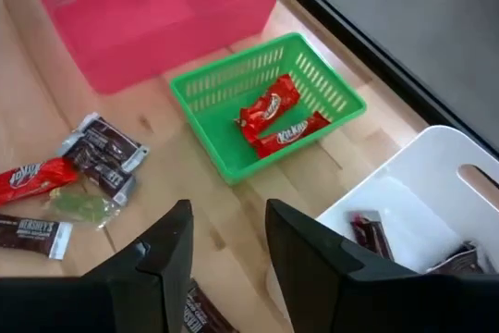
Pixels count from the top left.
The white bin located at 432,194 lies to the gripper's right.
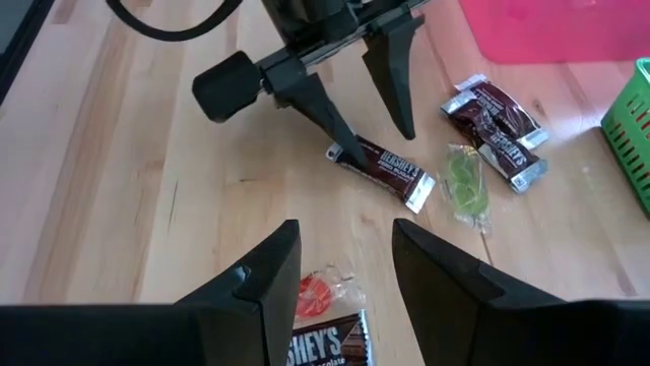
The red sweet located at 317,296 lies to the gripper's left.
